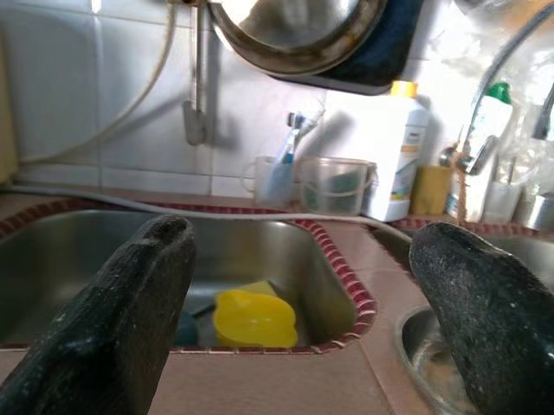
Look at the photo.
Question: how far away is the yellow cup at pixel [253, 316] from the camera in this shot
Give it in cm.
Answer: 47.1

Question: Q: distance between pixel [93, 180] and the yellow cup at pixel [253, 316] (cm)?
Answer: 36.6

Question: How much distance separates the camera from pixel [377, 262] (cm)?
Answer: 42.8

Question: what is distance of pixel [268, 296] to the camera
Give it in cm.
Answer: 49.8

